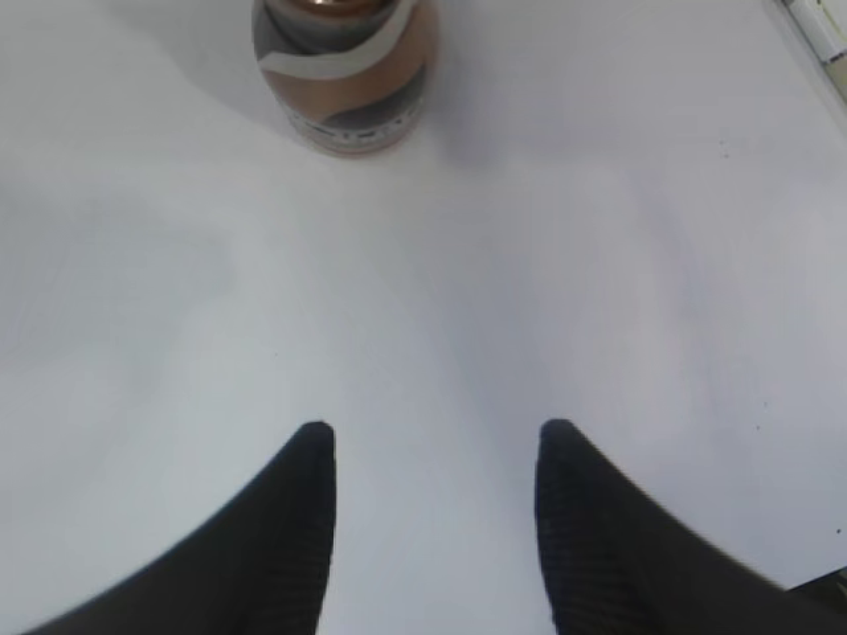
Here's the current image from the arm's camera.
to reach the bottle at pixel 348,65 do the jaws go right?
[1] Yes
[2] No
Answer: 2
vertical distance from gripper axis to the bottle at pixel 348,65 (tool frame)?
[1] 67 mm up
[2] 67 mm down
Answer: 1
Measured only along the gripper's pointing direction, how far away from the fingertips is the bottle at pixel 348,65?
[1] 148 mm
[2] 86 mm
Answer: 2
